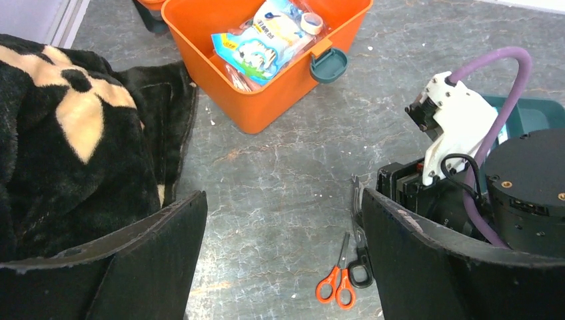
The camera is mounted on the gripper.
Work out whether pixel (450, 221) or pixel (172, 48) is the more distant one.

Pixel (172, 48)

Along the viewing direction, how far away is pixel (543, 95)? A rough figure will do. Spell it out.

Four hundred eighty-six millimetres

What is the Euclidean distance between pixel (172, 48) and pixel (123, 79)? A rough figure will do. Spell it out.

Eighty-eight millimetres

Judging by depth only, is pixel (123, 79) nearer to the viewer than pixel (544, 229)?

Nope

